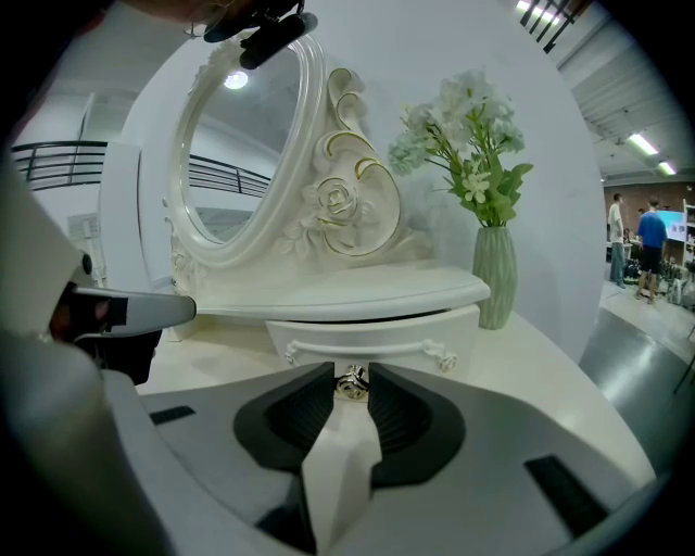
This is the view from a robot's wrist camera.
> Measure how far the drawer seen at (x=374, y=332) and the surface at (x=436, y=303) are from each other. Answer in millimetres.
Straight line: 43 mm.
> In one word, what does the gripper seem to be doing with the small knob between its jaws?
Grasping
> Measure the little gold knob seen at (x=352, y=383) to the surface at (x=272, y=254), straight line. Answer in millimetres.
Around 251 mm, point to point.
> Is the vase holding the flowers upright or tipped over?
Upright
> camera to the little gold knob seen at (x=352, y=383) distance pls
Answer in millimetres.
Around 96 mm.
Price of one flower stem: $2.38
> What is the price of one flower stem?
One flower stem costs $2.38.
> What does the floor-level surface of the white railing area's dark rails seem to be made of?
Dark metal
